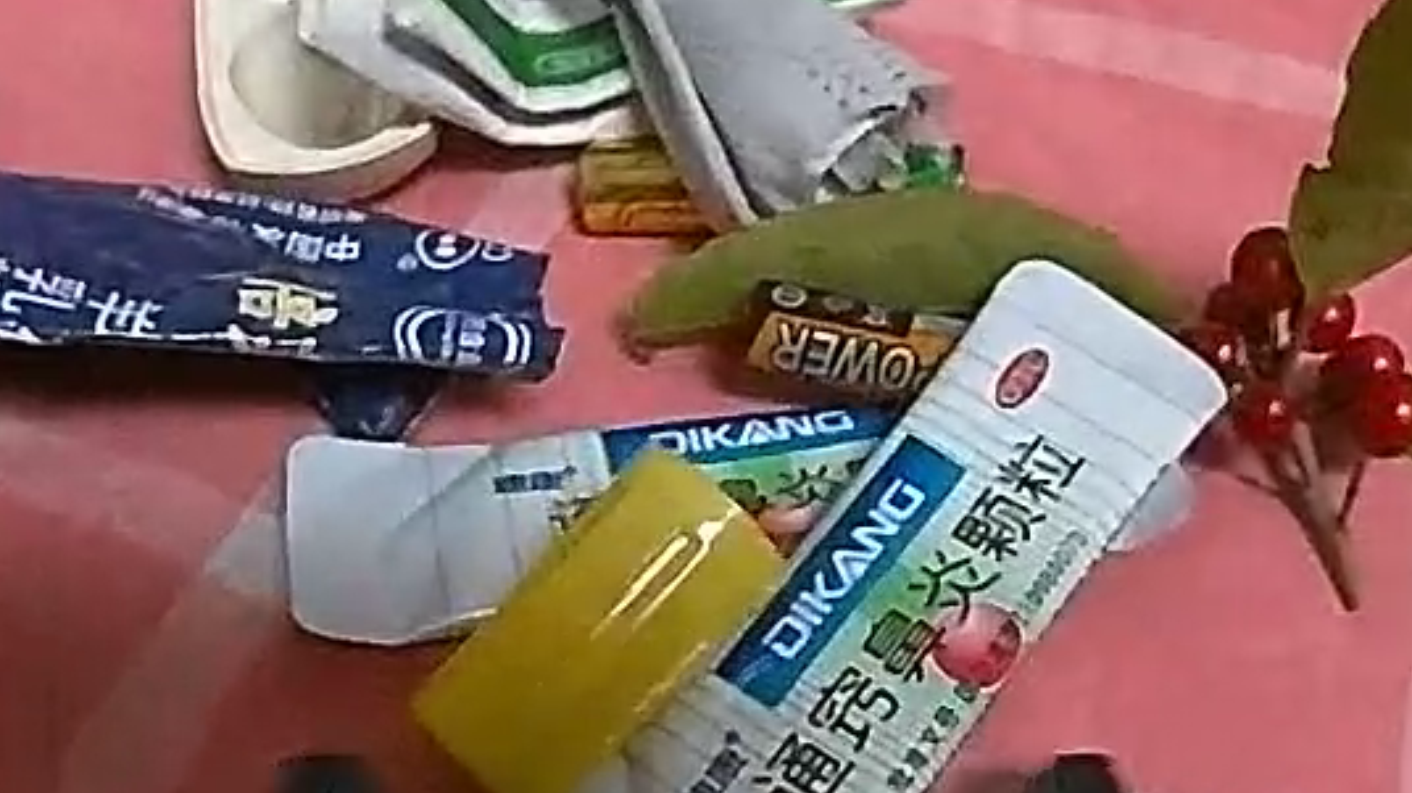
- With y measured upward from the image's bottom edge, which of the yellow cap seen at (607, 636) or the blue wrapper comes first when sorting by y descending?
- the blue wrapper
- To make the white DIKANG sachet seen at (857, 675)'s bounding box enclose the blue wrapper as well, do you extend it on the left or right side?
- left
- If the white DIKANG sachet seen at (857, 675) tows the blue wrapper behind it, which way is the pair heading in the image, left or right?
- right
